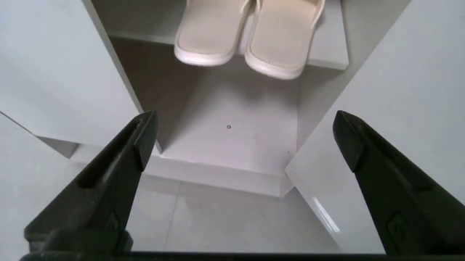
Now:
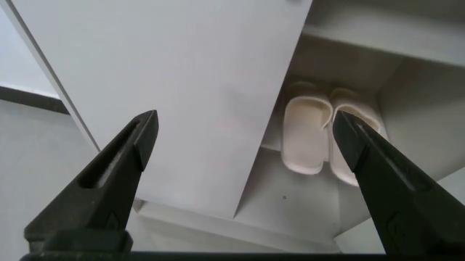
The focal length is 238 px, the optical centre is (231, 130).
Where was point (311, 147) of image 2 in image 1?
[219, 30]
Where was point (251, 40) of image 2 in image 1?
out of view
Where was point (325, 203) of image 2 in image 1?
[279, 130]
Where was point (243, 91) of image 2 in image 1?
out of view
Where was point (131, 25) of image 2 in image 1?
out of view
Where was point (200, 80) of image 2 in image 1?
out of view
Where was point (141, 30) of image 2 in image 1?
out of view
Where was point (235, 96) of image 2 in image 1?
out of view
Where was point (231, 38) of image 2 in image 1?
out of view
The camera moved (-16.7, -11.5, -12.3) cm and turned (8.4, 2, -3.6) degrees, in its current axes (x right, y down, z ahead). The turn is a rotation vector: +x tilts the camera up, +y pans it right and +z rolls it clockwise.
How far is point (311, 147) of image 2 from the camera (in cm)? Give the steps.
Match in image 1: (219, 30)
Lens distortion: small
Without the rotation = (219, 30) rotated by (-8.4, -2, 3.6) degrees = (216, 68)
Shift in x = 216 − 311 = -95 px
Pixels from centre = 216 − 231 = -15 px
Depth = (focal length × move right − pixels from centre × move ahead) ÷ shift = (238 × (-16.7) − (-15) × (-12.3)) ÷ (-95) = (-3974.6 − 184.5) ÷ (-95) = -4159.1 ÷ (-95) = 43.8 cm
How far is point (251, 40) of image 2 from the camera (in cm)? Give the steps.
Match in image 1: out of view, so can't triangulate
Depth ≈ 19.4 cm
